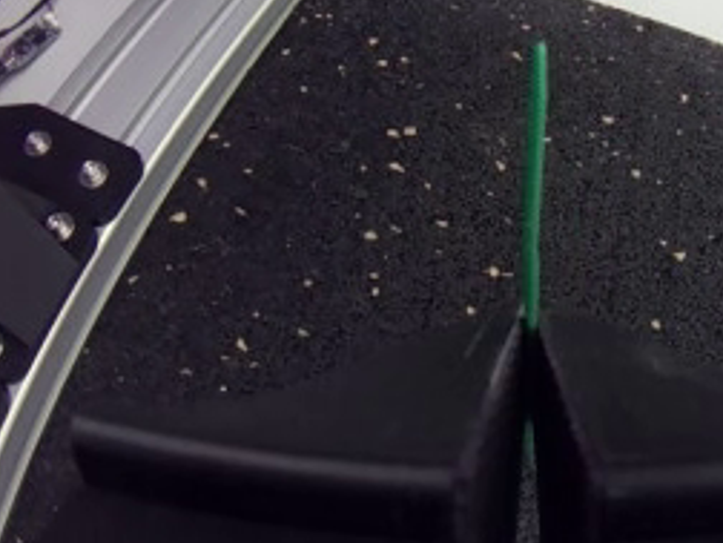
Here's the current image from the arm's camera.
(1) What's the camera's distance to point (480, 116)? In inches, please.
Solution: roughly 12.8 in
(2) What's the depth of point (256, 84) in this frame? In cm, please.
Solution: roughly 33.7 cm
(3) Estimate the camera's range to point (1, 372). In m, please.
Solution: roughly 0.239 m
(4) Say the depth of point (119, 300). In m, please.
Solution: roughly 0.284 m
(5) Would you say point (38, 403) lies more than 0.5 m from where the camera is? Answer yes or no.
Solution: no
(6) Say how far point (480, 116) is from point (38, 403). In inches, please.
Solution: roughly 10.1 in
